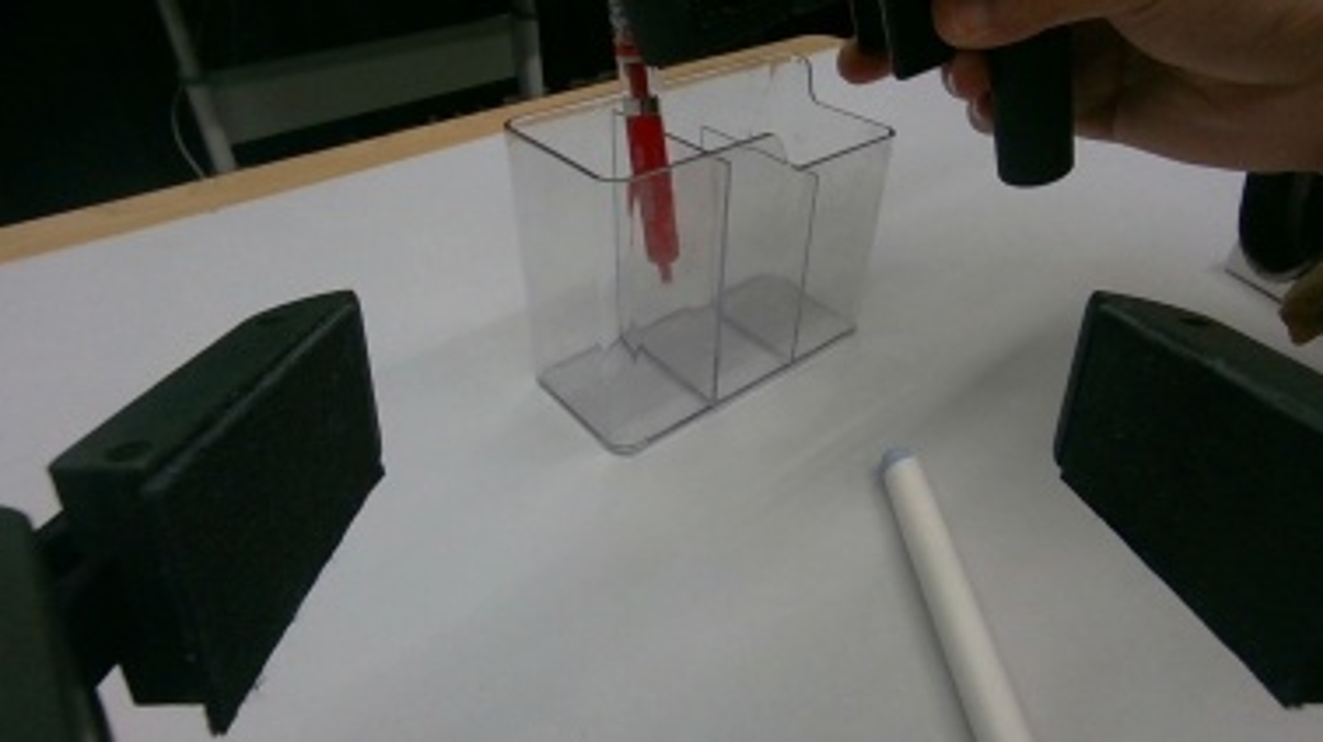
viewer distance to the organizer ... 25 centimetres
d(the white stick seen at x=988, y=698, the organizer seen at x=659, y=337) ... 14 centimetres
the organizer breadth ... 13 centimetres
the white stick distance from viewpoint ... 18 centimetres
